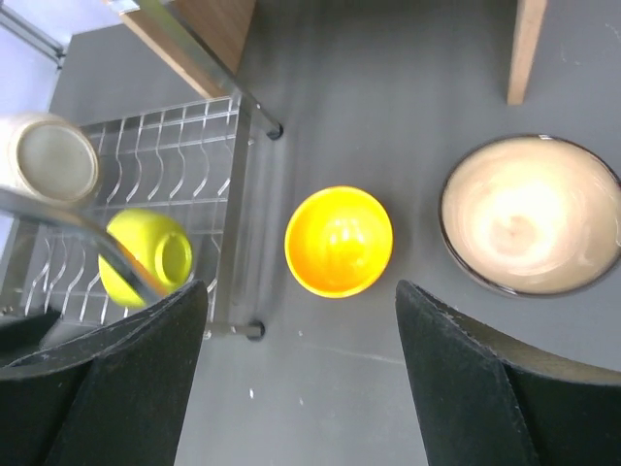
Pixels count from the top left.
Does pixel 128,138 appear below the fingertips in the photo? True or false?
False.
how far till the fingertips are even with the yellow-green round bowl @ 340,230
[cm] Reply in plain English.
19 cm or so.
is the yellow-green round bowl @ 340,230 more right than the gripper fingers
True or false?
true
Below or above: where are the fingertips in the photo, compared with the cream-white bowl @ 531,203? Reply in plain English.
In the photo, the fingertips are below the cream-white bowl @ 531,203.
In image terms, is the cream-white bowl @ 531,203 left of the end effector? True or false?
false
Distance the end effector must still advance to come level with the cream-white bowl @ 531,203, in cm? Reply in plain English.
Around 15 cm forward.
